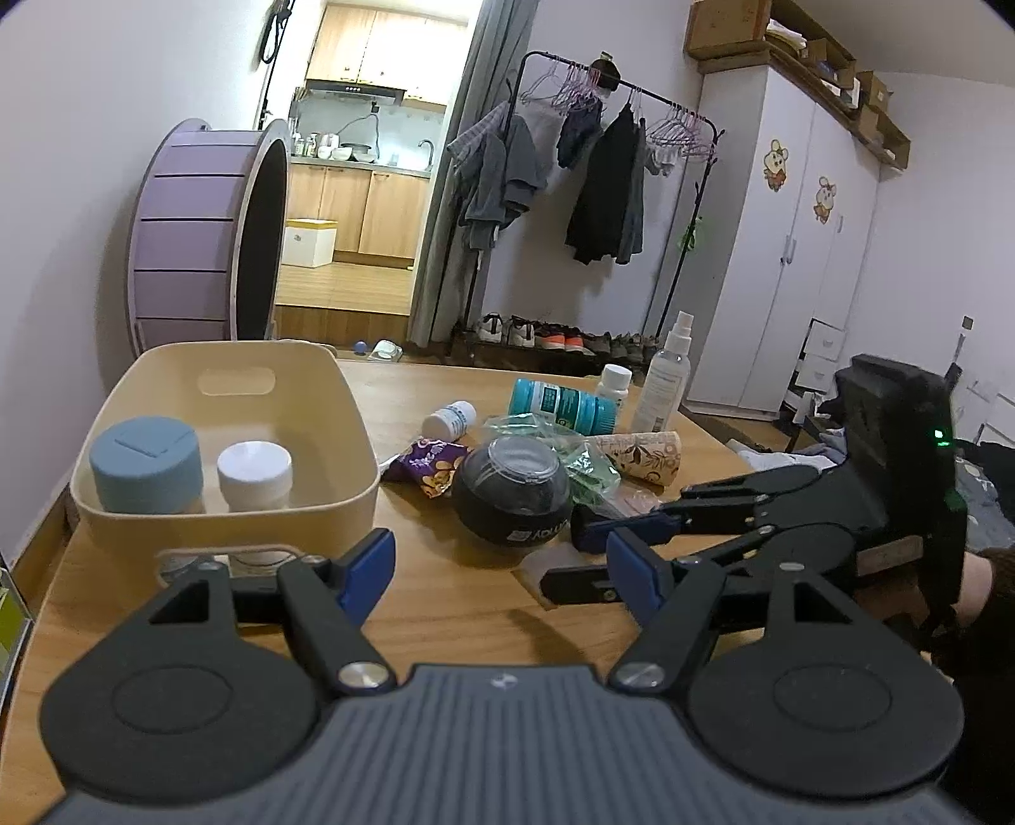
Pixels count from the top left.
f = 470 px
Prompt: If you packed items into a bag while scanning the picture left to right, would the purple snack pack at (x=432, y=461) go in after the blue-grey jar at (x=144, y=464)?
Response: yes

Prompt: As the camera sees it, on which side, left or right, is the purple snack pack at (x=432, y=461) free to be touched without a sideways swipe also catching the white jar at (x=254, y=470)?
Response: right

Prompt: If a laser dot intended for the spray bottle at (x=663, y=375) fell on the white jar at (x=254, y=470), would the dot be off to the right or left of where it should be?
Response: left

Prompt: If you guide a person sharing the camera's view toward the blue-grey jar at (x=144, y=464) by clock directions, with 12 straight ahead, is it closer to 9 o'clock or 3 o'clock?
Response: 9 o'clock

